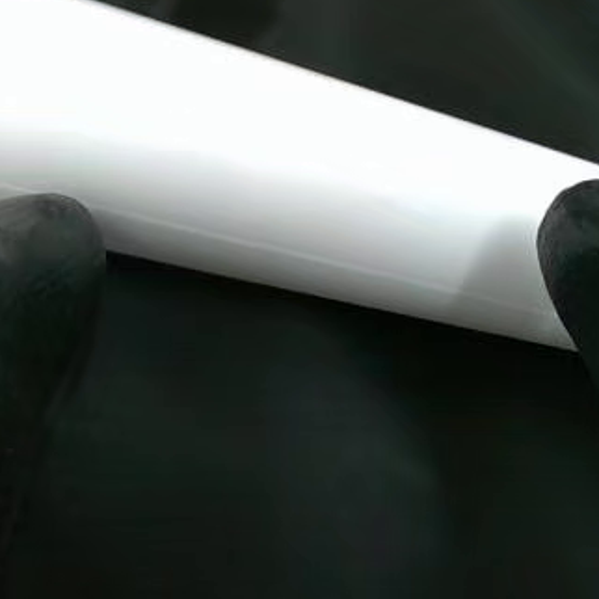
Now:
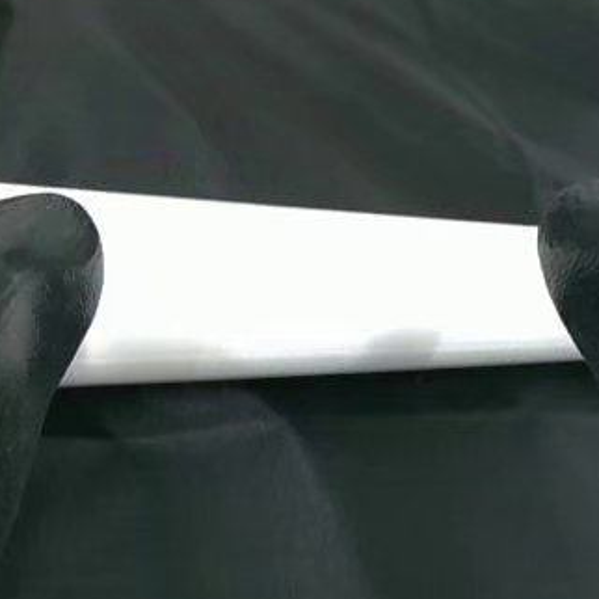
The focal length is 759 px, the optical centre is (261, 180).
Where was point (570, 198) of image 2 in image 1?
on the gripper
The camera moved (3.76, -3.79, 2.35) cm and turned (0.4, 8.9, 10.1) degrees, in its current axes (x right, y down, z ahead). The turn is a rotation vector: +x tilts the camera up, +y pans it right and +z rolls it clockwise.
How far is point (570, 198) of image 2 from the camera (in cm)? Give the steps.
Match in image 1: it moves with the camera, so can't triangulate
Estimated depth ≈ 9.8 cm
